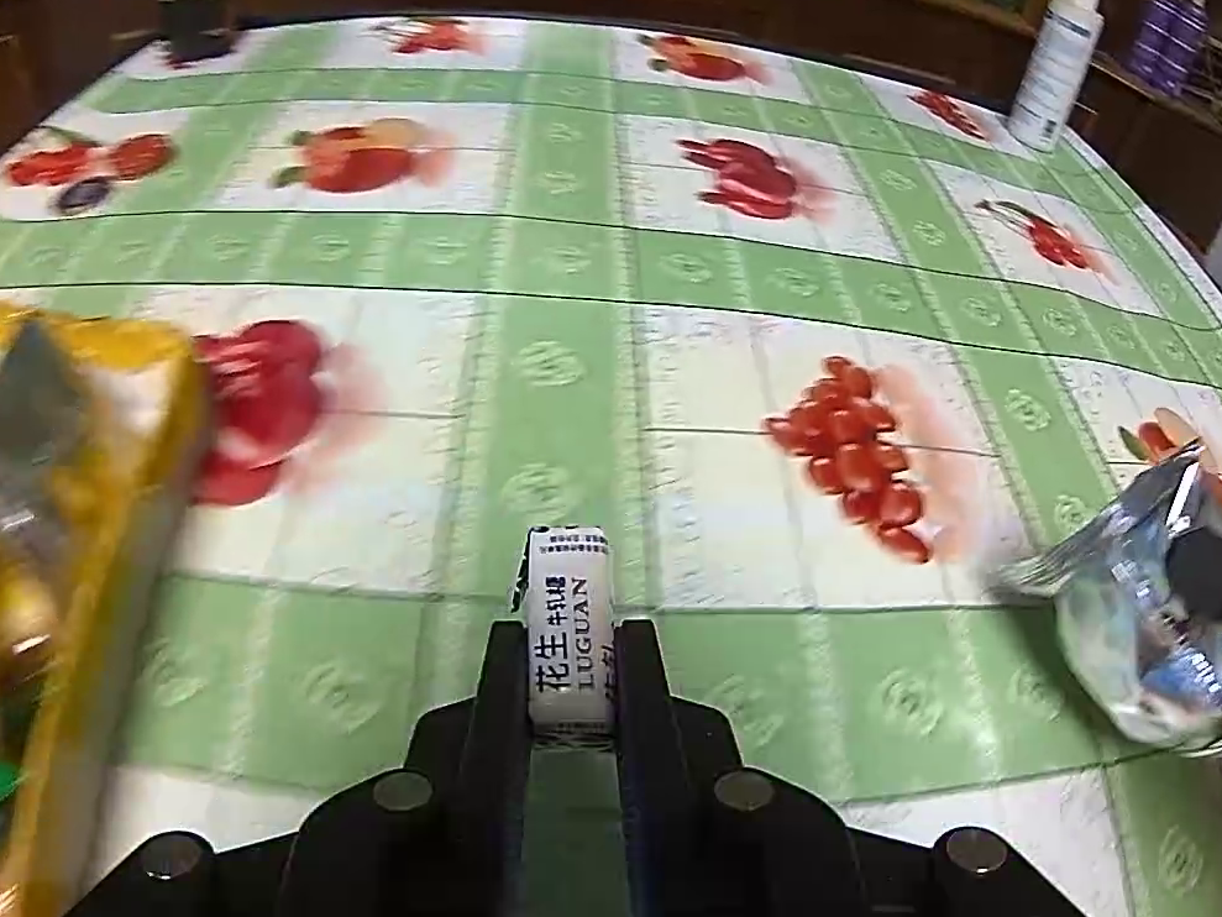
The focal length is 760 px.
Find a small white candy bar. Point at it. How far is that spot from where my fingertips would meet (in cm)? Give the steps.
Where the fingertips would meet: at (566, 646), depth ≈ 13.1 cm
Small white candy bar: at (566, 625), depth ≈ 11.3 cm
Forward = object depth - fingertip depth = 11.3 - 13.1 = -1.8 cm
Right of the fingertips ≈ 0.0 cm
Down from the fingertips ≈ -0.8 cm
Straight-line distance = √(forward² + right² + down²) = √((-1.8)² + 0.0² + (-0.8)²) = 2.0 cm
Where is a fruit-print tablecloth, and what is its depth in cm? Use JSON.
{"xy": [607, 255], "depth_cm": 31.8}
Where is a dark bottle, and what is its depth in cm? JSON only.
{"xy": [195, 1], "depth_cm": 43.7}
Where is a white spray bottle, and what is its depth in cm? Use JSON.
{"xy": [1058, 57], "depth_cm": 44.8}
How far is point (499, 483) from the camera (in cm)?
23.0
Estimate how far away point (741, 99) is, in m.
0.462
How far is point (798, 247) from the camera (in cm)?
34.3
